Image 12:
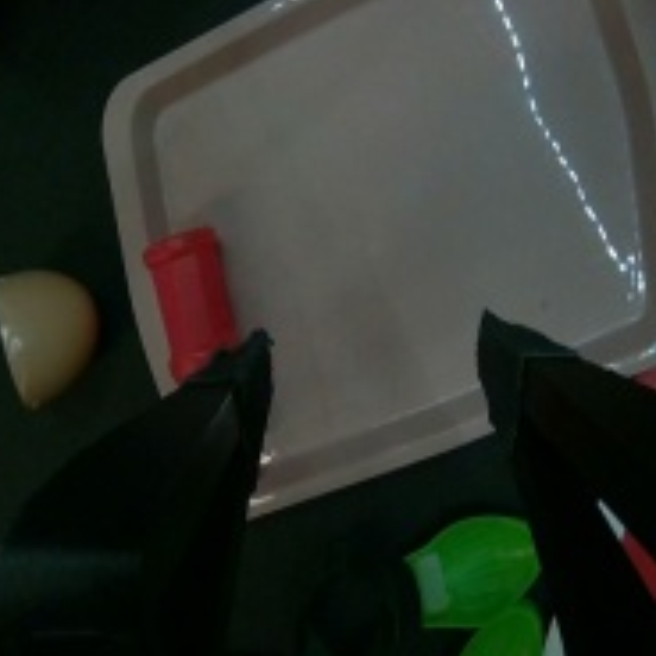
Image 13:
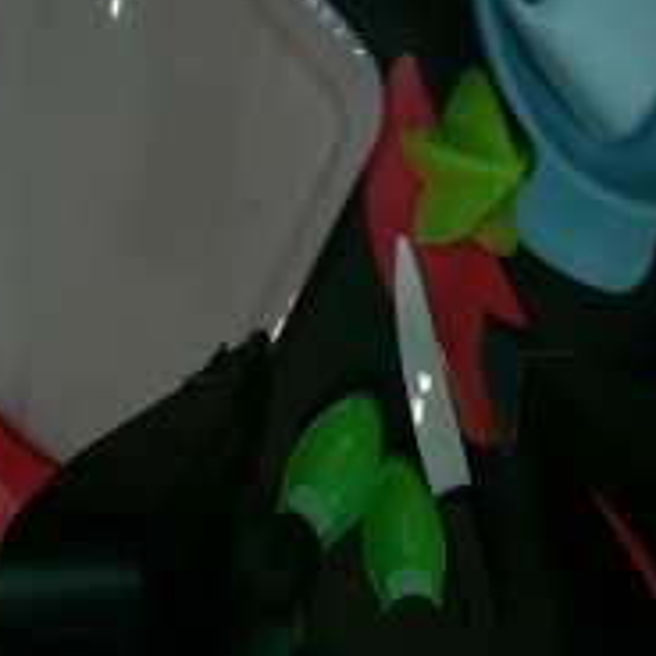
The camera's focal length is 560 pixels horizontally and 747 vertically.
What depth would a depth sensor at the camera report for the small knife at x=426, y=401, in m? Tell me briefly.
It's roughly 0.210 metres from the lens.
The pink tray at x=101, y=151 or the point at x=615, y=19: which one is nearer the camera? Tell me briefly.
Pretty sure it's the point at x=615, y=19.
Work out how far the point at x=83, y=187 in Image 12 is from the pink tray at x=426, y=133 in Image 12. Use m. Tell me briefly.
0.147 metres or so.
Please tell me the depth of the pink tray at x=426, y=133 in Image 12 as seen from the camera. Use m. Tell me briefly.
About 0.220 metres from the camera.
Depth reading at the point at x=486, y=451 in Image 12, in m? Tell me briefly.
It's about 0.227 metres away.
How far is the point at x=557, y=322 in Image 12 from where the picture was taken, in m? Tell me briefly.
0.217 metres from the camera.
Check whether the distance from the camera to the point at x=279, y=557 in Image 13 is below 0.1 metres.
No.
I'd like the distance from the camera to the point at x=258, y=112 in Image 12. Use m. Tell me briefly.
Approximately 0.229 metres.
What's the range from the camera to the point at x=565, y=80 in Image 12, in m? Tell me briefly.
0.209 metres.
